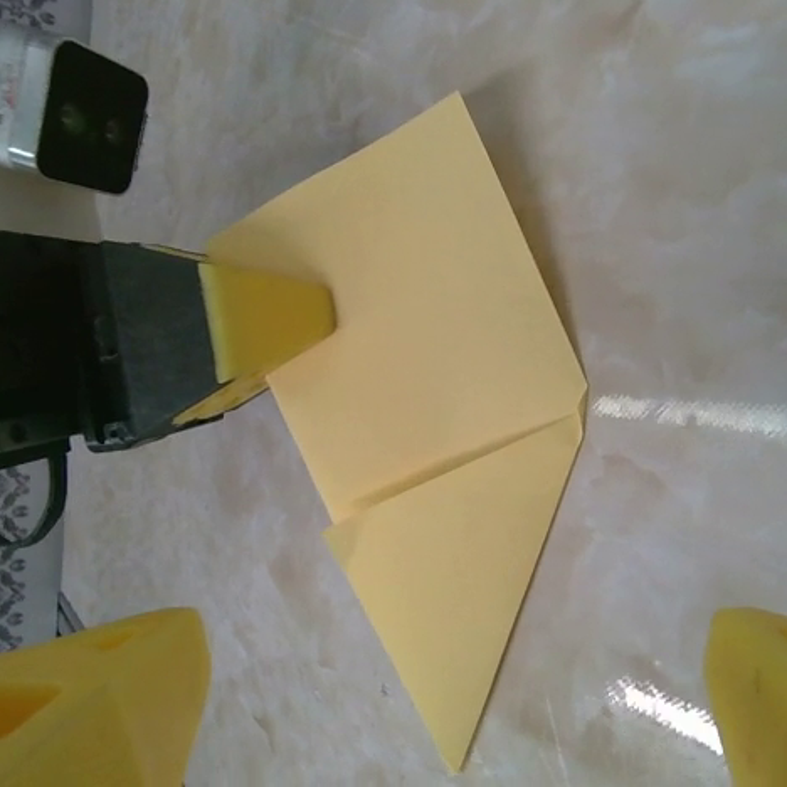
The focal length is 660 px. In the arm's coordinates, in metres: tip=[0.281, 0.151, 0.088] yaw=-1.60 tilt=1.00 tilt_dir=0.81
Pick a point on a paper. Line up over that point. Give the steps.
Paper: at (433, 416)
Where the gripper would land: (734, 583)
Error right in the image ~ -0.083 m
Error up in the image ~ 0.044 m
Image right, in the arm's axes = (cos(yaw), sin(yaw)) = (cos(-1.60), sin(-1.60)) = (-0.029, -1.000)
Image up, in the arm's axes = (-sin(yaw), cos(yaw)) = (1.000, -0.029)
Move = error right * image right + error up * image up = -0.083 * (-0.029, -1.000) + 0.044 * (1.000, -0.029) = (0.046, 0.082) m
Target = tip + move = (0.281, 0.151) + (0.046, 0.082) = (0.327, 0.233) m
Length of the move = sqrt(0.046**2 + 0.082**2) = 0.094 m
Lined up before the move (within 0.02 m)? 0.094 >= 0.02, so no
